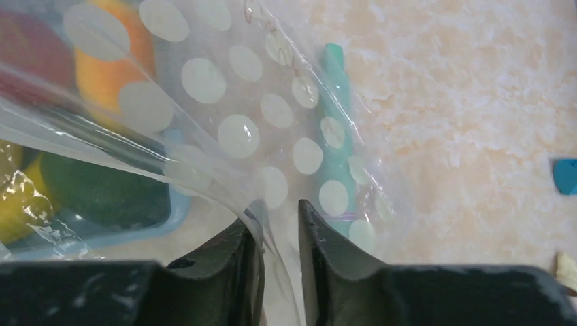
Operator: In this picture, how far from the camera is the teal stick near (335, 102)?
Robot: Around 30.5 cm
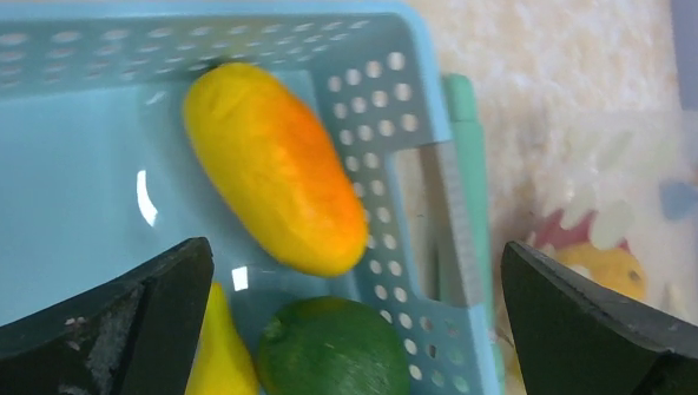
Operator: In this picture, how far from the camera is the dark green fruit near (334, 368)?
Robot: Around 21.7 cm
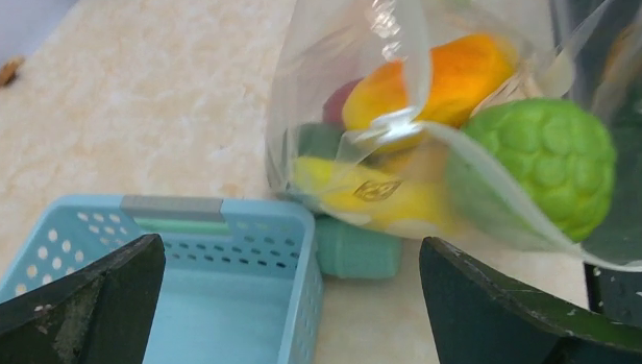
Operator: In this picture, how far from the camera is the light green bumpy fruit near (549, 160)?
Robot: Around 19.3 cm
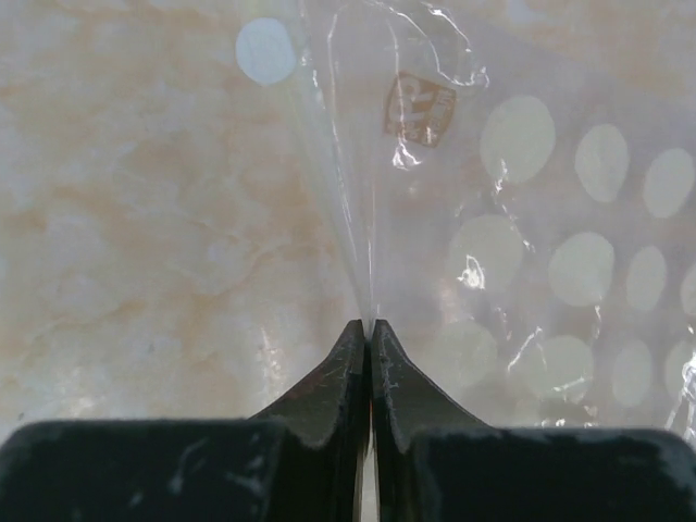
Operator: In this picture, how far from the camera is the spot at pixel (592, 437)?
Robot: Around 3.2 cm
